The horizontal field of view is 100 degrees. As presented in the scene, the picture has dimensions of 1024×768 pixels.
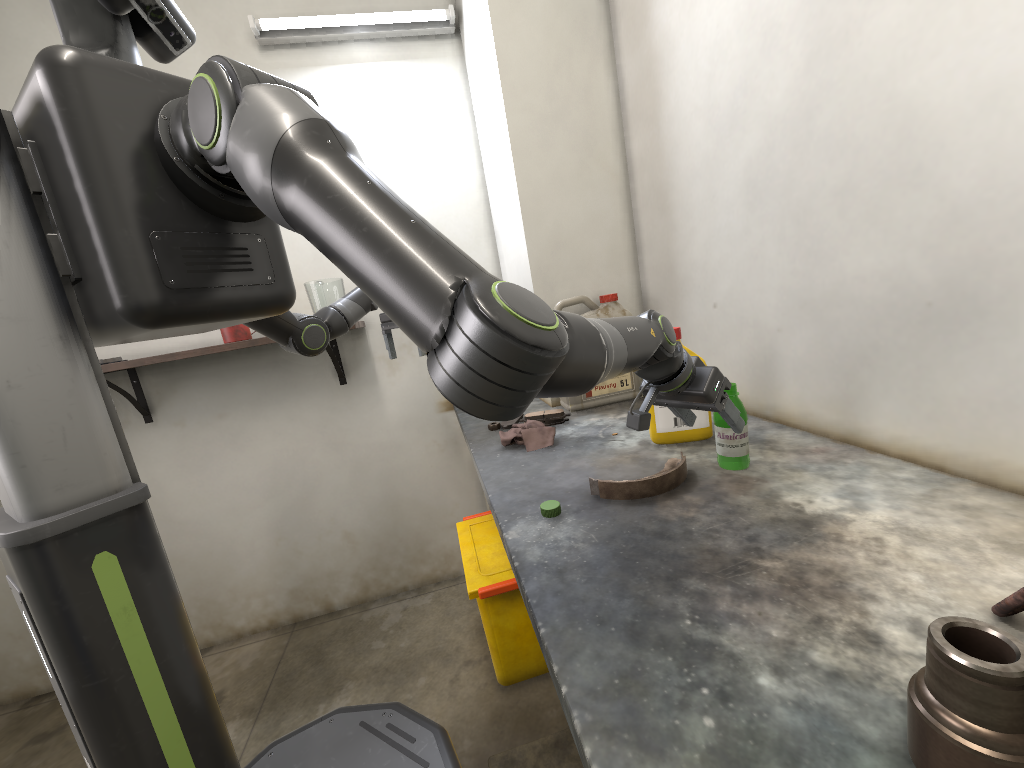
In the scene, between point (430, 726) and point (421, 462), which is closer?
point (430, 726)

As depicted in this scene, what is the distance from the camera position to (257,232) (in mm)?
521

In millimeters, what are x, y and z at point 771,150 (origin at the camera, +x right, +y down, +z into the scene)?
(457, -411, 759)

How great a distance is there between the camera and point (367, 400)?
62.17 inches

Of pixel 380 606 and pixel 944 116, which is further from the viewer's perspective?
pixel 380 606

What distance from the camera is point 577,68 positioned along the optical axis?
1160mm

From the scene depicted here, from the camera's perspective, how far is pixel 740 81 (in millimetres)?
793

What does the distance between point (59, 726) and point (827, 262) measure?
2399 mm

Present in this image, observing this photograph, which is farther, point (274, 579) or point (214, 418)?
point (274, 579)

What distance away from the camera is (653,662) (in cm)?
38.0

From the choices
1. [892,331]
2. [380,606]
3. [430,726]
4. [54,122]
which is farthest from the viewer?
[380,606]

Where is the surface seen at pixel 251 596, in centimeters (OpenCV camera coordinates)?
(-96.6, 78.8, 160.0)

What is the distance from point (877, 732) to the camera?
296 millimetres

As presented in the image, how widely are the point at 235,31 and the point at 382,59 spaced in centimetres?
43.6

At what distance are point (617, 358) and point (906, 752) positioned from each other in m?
0.338

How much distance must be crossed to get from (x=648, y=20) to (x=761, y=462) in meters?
1.029

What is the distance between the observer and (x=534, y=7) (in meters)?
1.116

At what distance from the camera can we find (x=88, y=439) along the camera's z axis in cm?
45.0

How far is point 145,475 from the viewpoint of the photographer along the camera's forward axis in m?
1.466

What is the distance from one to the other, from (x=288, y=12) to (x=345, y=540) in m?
1.784

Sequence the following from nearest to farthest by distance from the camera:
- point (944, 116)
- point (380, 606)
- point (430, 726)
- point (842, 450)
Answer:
point (944, 116), point (842, 450), point (430, 726), point (380, 606)

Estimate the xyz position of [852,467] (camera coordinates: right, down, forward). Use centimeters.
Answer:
(51.3, 12.6, 64.9)

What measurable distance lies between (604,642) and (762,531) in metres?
0.263
